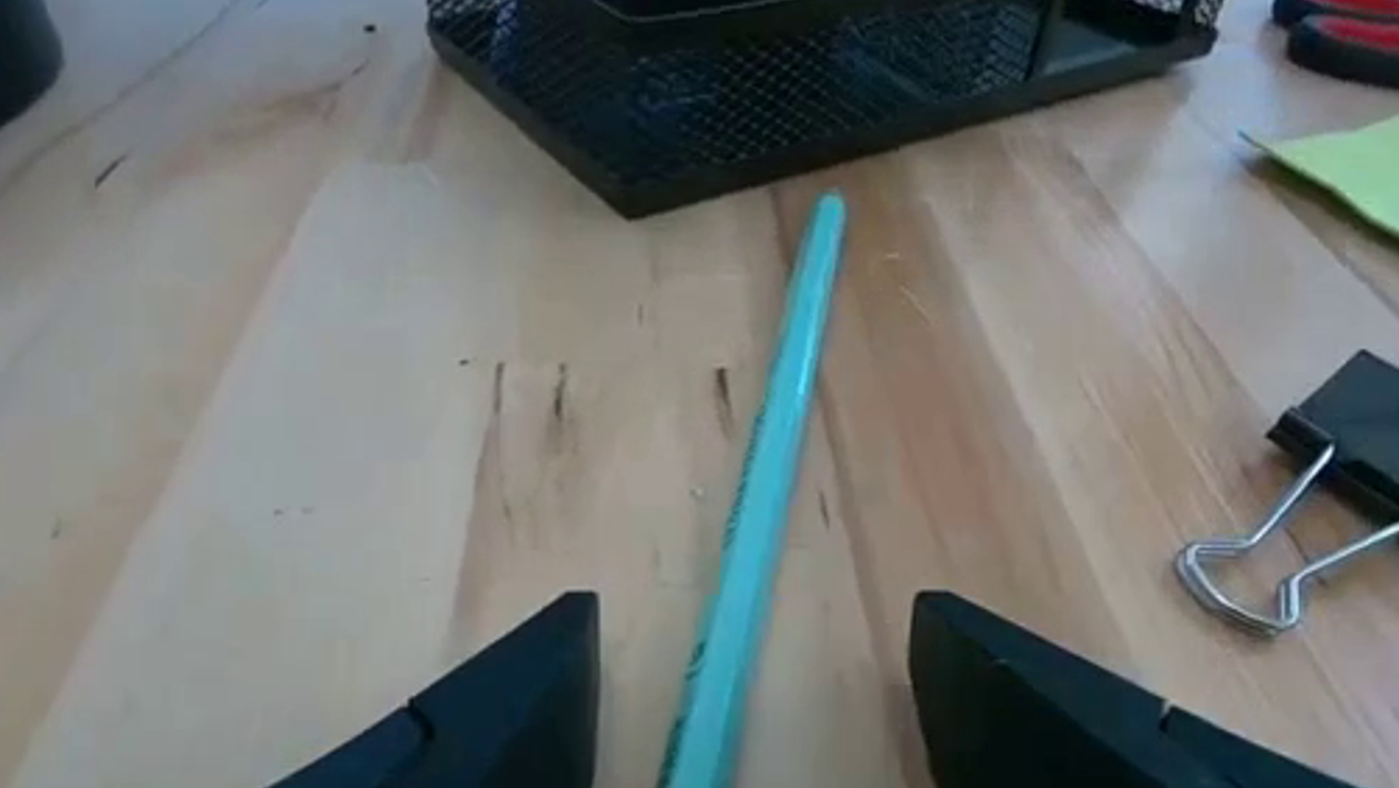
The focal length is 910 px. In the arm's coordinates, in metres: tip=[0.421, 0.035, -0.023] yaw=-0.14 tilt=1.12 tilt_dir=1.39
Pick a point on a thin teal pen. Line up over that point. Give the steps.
Thin teal pen: at (758, 515)
Going straight down, the gripper lands at: (765, 638)
Gap right in the picture ≈ -0.001 m
Gap up in the picture ≈ 0.010 m
Picture right, in the arm's axes = (cos(yaw), sin(yaw)) = (cos(-0.14), sin(-0.14)) = (0.990, -0.140)
Picture up, in the arm's axes = (-sin(yaw), cos(yaw)) = (0.140, 0.990)
Move = gap right × picture right + gap up × picture up = -0.001 × (0.990, -0.140) + 0.010 × (0.140, 0.990) = (0.000, 0.010) m
Target = tip + move = (0.421, 0.035) + (0.000, 0.010) = (0.421, 0.045) m
Distance to move = √(0.000² + 0.010²) = 0.010 m
Lined up to begin with (within 0.02 m)? 0.010 < 0.02, so yes
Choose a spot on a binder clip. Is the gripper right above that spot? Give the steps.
Binder clip: at (1361, 487)
Going straight down, the gripper lands at: (765, 638)
Gap right in the picture ≈ 0.076 m
Gap up in the picture ≈ 0.017 m
Picture right, in the arm's axes = (cos(yaw), sin(yaw)) = (cos(-0.14), sin(-0.14)) = (0.990, -0.140)
Picture up, in the arm's axes = (-sin(yaw), cos(yaw)) = (0.140, 0.990)
Move = gap right × picture right + gap up × picture up = 0.076 × (0.990, -0.140) + 0.017 × (0.140, 0.990) = (0.078, 0.006) m
Target = tip + move = (0.421, 0.035) + (0.078, 0.006) = (0.499, 0.041) m
Distance to move = √(0.078² + 0.006²) = 0.078 m
Lined up (within 0.02 m)? 0.078 ≥ 0.02, so no
